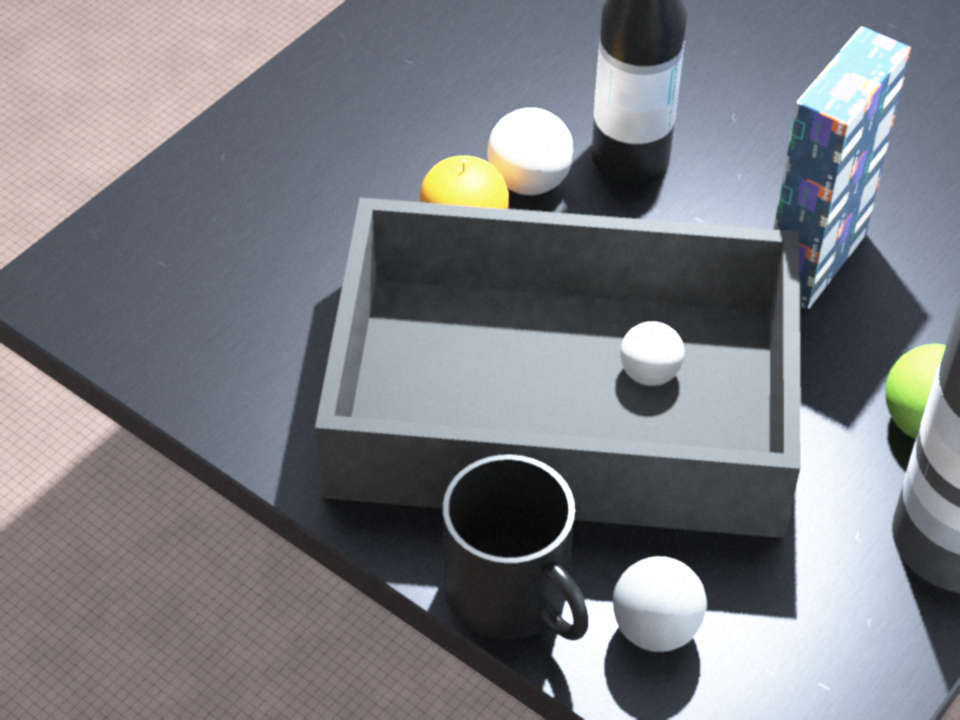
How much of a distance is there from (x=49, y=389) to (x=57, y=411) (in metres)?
0.033

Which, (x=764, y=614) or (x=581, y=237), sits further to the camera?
(x=581, y=237)

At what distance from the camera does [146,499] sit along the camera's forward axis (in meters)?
1.987

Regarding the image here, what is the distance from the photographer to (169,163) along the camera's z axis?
144.6 centimetres

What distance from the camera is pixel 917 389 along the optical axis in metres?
1.246

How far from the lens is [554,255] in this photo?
1.330m

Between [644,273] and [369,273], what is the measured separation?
0.191 m

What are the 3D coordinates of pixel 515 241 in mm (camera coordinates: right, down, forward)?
(24, -82, 1323)

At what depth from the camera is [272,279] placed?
4.501ft

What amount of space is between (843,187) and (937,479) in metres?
0.233

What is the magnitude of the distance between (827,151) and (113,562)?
0.973 m

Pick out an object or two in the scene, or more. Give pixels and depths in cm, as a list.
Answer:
- ball (531, 151): 138.1 cm
- mug (511, 526): 122.1 cm

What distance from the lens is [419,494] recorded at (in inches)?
48.71

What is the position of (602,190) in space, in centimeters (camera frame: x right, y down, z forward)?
(9.1, -12.6, 143.2)

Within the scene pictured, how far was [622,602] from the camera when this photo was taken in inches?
45.38

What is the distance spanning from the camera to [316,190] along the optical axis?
1.429 m

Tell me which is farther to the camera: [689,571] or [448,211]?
[448,211]
